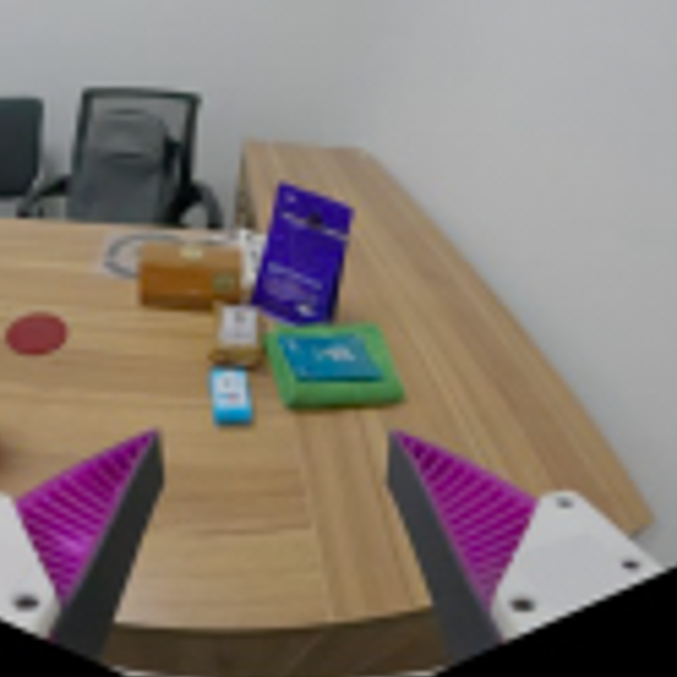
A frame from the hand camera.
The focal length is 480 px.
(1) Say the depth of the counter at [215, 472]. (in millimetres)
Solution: 471 millimetres.
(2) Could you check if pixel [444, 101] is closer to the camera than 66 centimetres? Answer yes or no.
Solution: No.
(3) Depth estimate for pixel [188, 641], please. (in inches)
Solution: 14 inches.
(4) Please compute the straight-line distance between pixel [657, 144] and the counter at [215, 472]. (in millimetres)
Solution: 746 millimetres.
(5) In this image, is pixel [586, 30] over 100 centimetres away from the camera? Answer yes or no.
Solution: No.
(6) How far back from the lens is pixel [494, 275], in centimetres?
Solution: 101 centimetres.
